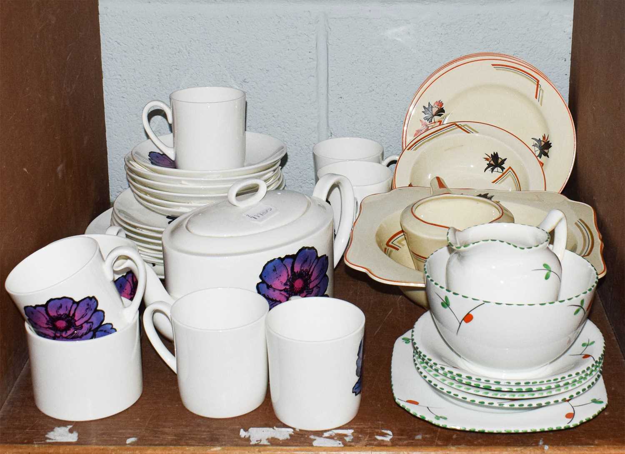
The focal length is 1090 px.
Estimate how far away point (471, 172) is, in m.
1.07
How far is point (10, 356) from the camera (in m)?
0.83
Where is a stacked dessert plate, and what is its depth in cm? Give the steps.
Position in the image: (496, 396)
Opposite edges: (391, 379), (605, 392)
Apparent size = √((605 - 391)² + (392 - 379)²) = 214 px
Physical size ≈ 14.8 cm
Depth = focal length × physical size / apparent size = 1090 × 14.8 / 214 = 75.4 cm
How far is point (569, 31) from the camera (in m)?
1.07
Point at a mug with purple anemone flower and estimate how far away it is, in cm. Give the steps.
Position in the image: (76, 289)
Opposite edges: (7, 291), (143, 286)
Apparent size = √((143 - 7)² + (291 - 286)²) = 136 px
Physical size ≈ 9.8 cm
Depth = focal length × physical size / apparent size = 1090 × 9.8 / 136 = 78.5 cm
